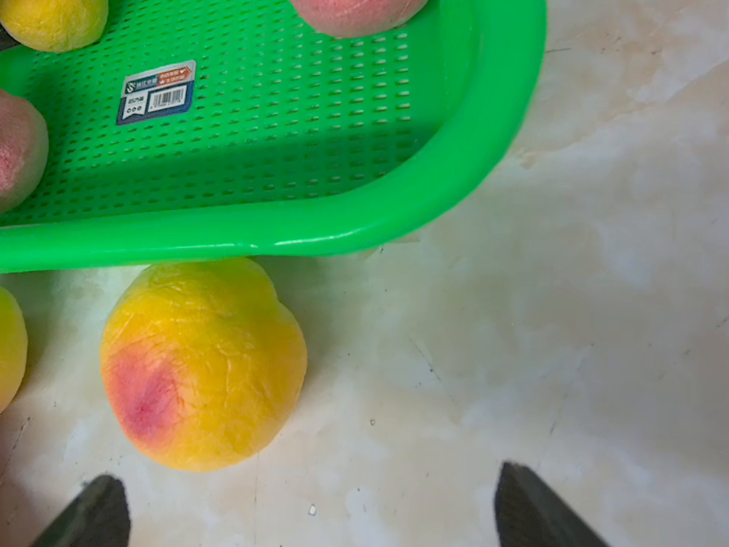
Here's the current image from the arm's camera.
What's the depth to the spot at pixel (524, 377)?
204 millimetres
What's the depth to the spot at pixel (664, 82)?
218 millimetres
What's the depth to the spot at pixel (358, 543)?
205 millimetres
What's the depth to the spot at pixel (544, 450)?
197 millimetres
